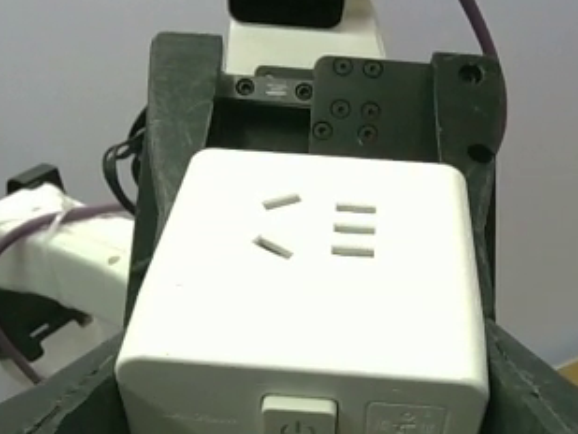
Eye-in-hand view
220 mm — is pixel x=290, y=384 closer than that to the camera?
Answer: yes
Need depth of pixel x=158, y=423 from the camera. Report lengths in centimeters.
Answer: 12.2
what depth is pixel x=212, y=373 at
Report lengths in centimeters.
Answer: 11.3
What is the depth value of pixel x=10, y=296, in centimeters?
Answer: 51.6
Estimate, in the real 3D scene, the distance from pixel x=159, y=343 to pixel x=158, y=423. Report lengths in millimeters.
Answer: 17
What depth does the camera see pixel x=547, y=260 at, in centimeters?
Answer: 86.0
